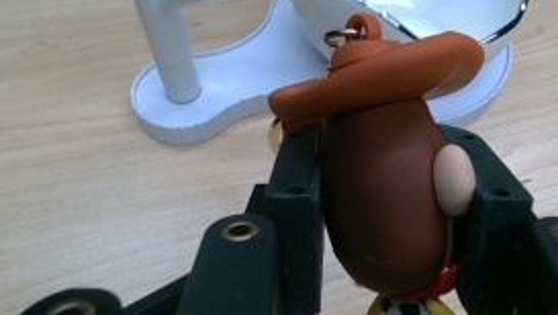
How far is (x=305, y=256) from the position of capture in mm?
77

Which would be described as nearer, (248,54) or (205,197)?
(205,197)

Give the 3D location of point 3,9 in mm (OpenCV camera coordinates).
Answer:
(-186, -101, 319)

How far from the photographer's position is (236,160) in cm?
25.6

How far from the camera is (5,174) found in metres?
0.253

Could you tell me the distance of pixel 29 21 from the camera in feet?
1.028

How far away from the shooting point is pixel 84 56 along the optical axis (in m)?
0.298

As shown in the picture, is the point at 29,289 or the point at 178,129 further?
the point at 178,129

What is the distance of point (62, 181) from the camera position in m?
0.250

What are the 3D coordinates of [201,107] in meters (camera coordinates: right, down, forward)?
(-0.043, -0.029, 0.258)

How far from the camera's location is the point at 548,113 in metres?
0.272

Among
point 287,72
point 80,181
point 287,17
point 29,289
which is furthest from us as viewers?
point 287,17

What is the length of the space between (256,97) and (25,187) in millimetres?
130

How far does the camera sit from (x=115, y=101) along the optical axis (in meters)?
0.279

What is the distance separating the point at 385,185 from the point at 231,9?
27.3 cm

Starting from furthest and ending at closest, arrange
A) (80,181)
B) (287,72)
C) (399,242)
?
1. (287,72)
2. (80,181)
3. (399,242)

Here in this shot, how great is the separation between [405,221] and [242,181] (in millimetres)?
177

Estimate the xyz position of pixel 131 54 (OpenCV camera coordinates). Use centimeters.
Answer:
(-9.5, -6.8, 29.9)

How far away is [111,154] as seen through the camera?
0.851 ft

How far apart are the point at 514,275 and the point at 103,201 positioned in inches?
8.49

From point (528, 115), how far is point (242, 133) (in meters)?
0.185

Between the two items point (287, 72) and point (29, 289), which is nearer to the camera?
point (29, 289)

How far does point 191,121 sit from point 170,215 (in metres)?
0.052
